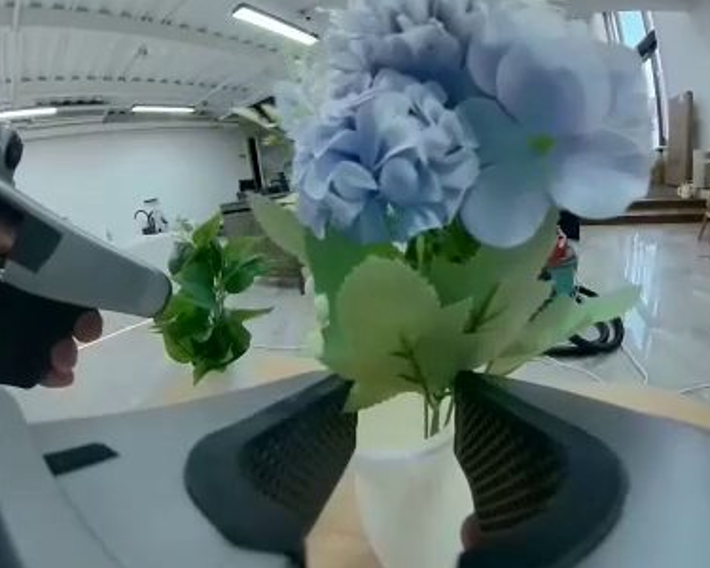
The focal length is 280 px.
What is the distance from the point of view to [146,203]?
503.4 cm

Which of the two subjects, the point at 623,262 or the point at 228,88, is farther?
the point at 228,88

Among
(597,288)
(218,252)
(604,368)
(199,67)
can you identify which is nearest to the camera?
(218,252)

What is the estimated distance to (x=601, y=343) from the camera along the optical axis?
914 mm

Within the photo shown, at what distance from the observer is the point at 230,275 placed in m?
0.448

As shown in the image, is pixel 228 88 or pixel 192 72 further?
pixel 228 88

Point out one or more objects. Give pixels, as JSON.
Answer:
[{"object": "white vase", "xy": [409, 500]}, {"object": "flowers", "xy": [455, 129]}]

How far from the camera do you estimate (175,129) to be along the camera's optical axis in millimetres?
5093

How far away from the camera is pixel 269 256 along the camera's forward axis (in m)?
2.246

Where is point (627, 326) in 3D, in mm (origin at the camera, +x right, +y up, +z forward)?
(1240, -256, 989)

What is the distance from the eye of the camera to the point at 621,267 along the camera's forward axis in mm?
1460

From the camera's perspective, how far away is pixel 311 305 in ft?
6.582

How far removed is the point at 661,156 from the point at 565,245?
12.985 feet

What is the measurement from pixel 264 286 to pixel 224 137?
5.122 metres

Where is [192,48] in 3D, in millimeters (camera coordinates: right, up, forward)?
(-2352, 3015, 2891)

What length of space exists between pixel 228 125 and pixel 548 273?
22.904 feet

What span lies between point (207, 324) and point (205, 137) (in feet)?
22.332

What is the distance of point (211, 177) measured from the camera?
5.849 m
